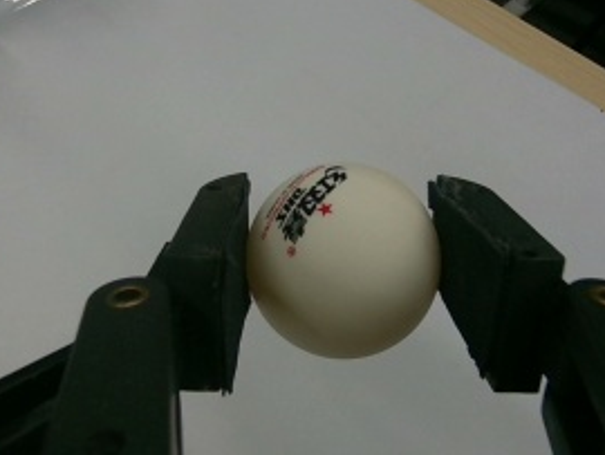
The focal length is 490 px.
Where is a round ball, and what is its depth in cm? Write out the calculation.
Pixel: (346, 258)
Edge pixels: (343, 166), (343, 357)
Size in the image = 357 − 166 = 191 px
Actual size ≈ 3.6 cm
Distance from the camera = focal length × actual size / size in the image = 490 × 3.6 / 191 = 9.2 cm
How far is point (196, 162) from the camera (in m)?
0.270
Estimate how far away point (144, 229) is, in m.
0.241
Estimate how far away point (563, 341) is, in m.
0.069
